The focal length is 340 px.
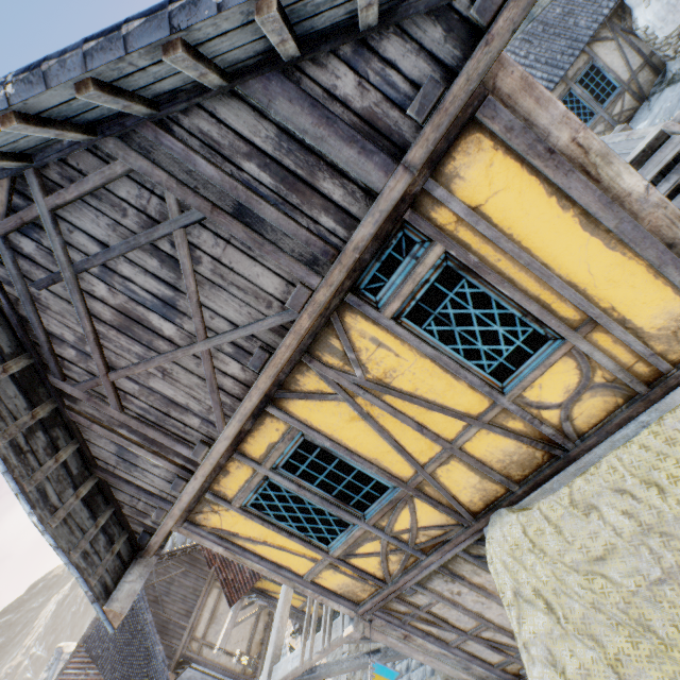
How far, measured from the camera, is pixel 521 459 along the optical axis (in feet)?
11.5

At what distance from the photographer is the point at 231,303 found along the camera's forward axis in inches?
109

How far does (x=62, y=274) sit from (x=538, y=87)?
149 inches

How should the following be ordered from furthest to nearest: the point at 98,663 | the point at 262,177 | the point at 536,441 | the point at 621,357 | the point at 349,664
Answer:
the point at 98,663 → the point at 349,664 → the point at 536,441 → the point at 621,357 → the point at 262,177

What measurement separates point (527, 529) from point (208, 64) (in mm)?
4371

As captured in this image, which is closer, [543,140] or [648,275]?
[543,140]

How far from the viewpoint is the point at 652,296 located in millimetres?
2717

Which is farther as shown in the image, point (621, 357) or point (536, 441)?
point (536, 441)

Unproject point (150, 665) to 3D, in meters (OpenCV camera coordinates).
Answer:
(-6.37, 10.93, 11.41)

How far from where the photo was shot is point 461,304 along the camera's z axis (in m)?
2.88

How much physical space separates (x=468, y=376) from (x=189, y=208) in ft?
8.83

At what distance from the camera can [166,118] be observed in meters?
2.26

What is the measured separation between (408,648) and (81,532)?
16.1ft

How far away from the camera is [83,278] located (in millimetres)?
2801

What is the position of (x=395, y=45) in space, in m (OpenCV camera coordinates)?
(0.33, -1.74, 2.00)

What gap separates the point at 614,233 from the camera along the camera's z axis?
2.52 metres

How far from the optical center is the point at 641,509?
257 centimetres

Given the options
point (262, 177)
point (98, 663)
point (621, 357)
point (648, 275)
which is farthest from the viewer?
point (98, 663)

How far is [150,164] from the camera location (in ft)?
7.72

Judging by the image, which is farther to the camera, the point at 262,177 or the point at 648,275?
the point at 648,275

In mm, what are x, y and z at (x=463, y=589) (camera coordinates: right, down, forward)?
(1640, 3301, 4504)

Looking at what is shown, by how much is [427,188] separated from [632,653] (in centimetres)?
338

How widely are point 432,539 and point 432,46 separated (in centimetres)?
466
